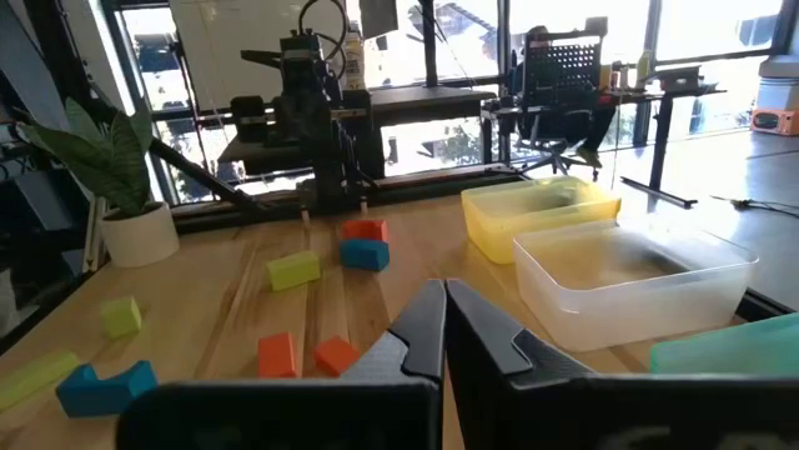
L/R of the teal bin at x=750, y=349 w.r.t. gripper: right
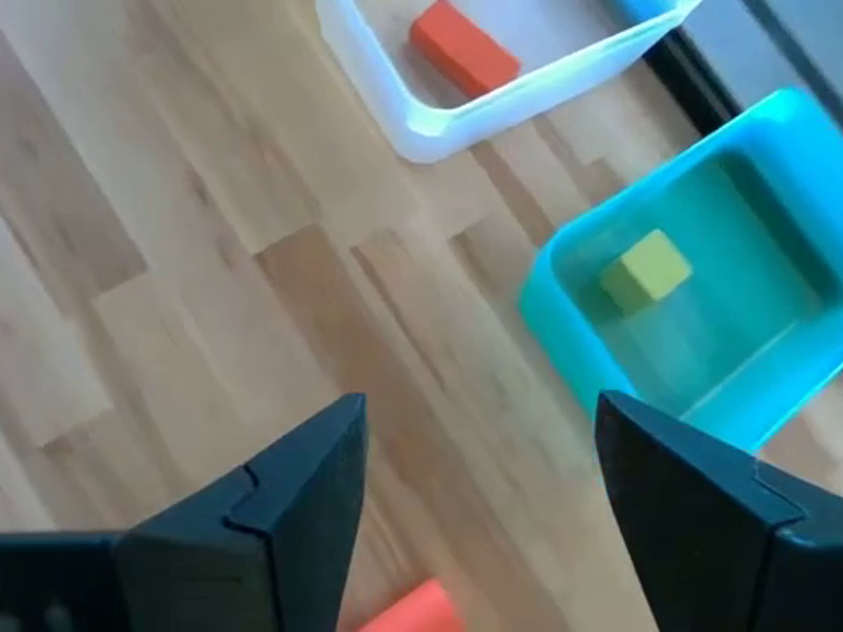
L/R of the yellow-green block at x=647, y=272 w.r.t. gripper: right
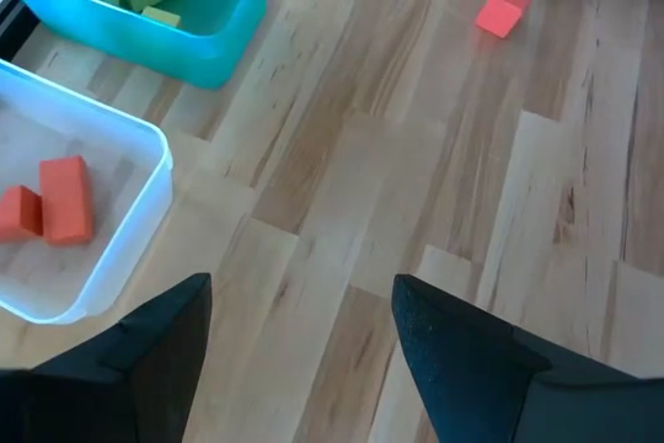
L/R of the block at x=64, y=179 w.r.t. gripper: left
